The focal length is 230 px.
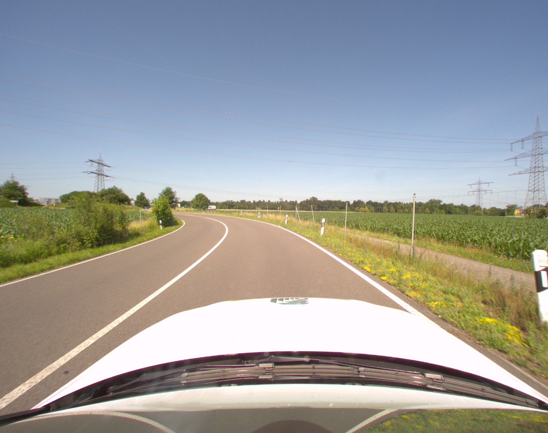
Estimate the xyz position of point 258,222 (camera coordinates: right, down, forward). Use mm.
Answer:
(-1704, 687, 26379)

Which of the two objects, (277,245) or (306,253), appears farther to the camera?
(277,245)

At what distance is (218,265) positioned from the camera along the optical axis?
6.88 meters

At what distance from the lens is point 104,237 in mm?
11951

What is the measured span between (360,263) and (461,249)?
28.8 feet

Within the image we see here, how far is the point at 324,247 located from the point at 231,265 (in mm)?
3860

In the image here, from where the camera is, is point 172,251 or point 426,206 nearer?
point 426,206

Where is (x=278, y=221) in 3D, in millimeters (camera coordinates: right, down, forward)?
(521, 505, 24469)

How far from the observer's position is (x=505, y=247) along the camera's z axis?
1032 cm

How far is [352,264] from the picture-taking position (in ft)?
20.8

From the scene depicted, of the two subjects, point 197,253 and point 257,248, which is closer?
point 197,253

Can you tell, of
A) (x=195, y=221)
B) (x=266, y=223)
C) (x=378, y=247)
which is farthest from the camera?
(x=195, y=221)

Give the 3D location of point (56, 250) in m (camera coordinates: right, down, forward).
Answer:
(-8.47, 1.30, 9.70)

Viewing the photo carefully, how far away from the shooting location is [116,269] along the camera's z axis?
23.1 ft

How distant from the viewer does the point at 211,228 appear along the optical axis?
848 inches

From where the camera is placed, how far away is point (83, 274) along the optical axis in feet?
22.0

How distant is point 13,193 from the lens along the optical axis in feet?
271

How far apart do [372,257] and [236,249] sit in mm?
5124

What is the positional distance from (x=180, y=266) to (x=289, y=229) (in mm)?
11273

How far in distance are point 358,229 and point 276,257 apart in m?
17.9

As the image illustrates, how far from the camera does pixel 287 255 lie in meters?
7.85

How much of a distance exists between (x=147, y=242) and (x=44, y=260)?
515 cm

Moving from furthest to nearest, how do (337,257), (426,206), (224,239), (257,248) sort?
1. (224,239)
2. (257,248)
3. (337,257)
4. (426,206)
